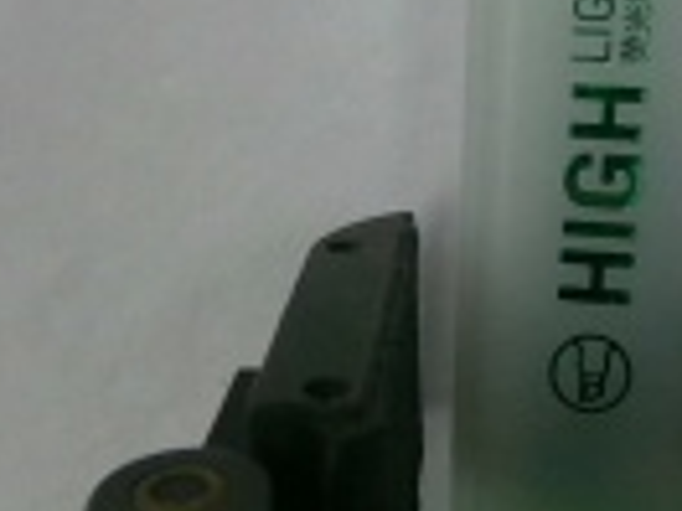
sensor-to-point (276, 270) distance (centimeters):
12
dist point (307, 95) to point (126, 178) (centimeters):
2
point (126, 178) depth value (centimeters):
12
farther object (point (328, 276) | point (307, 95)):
point (307, 95)
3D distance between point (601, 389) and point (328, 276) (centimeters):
2
